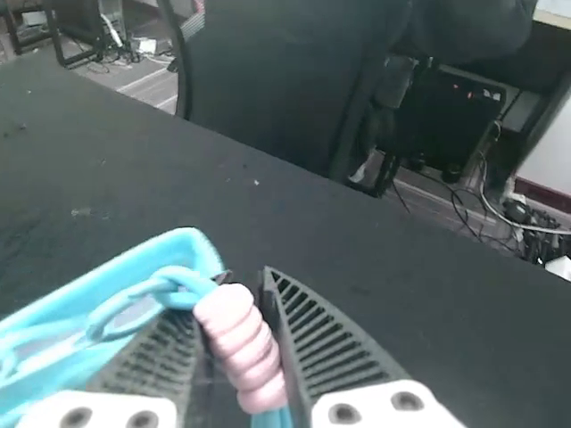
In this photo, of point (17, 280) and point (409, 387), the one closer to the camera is point (409, 387).
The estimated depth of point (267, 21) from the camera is 61cm.
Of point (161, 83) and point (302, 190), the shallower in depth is point (302, 190).
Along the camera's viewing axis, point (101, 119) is 52cm out.
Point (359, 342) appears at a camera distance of 9cm.
